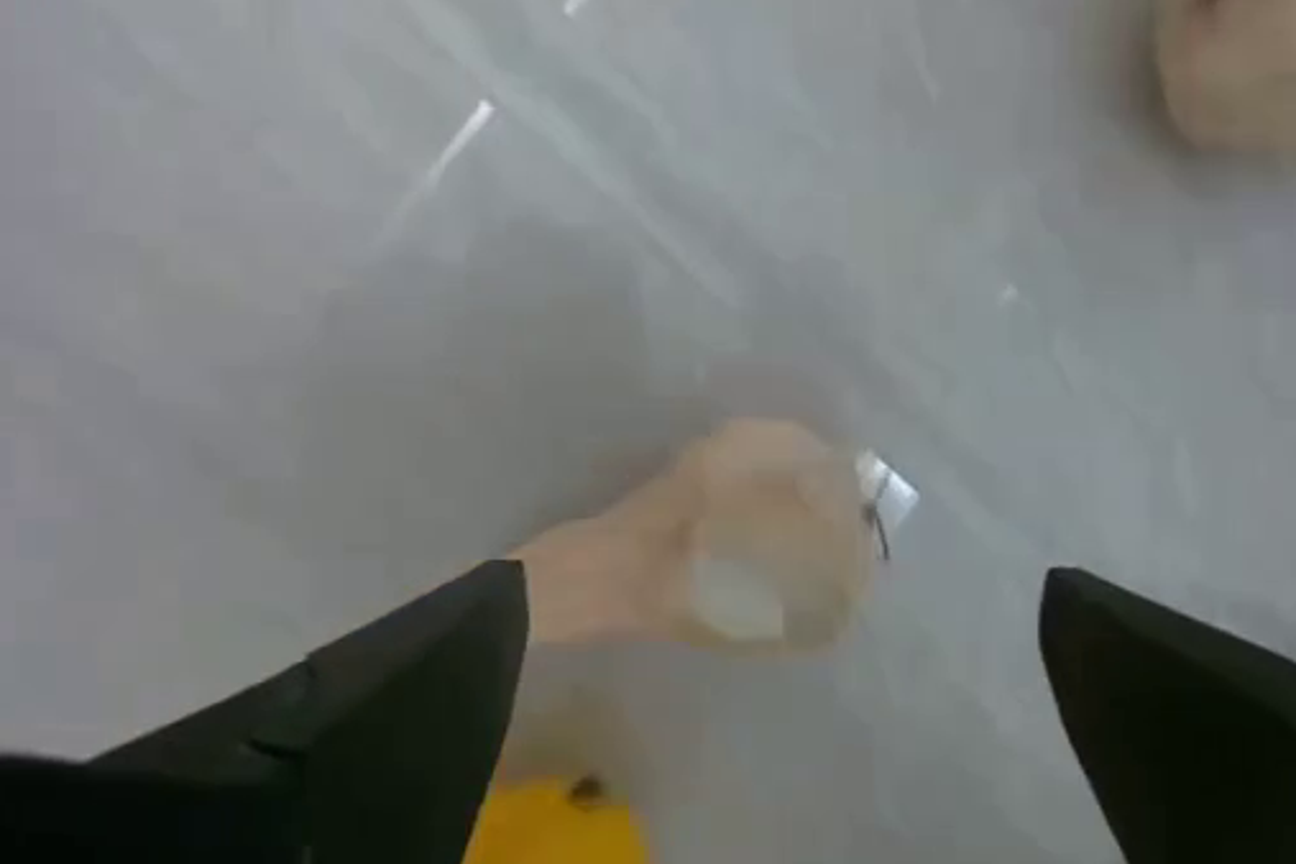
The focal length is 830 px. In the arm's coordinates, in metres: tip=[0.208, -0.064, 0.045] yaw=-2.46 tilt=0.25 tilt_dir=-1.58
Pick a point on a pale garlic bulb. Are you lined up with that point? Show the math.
Pale garlic bulb: at (737, 555)
Where the gripper would land: (758, 544)
Error right in the picture ≈ -0.003 m
Error up in the picture ≈ -0.002 m
Picture right, in the arm's axes = (cos(yaw), sin(yaw)) = (cos(-2.46), sin(-2.46)) = (-0.777, -0.630)
Picture up, in the arm's axes = (-sin(yaw), cos(yaw)) = (0.630, -0.777)
Move = error right × picture right + error up × picture up = -0.003 × (-0.777, -0.630) + (-0.002) × (0.630, -0.777) = (0.001, 0.003) m
Target = tip + move = (0.208, -0.064) + (0.001, 0.003) = (0.209, -0.061) m
Length of the move = √(0.001² + 0.003²) = 0.003 m
Lined up (within 0.02 m)? 0.003 < 0.02, so yes
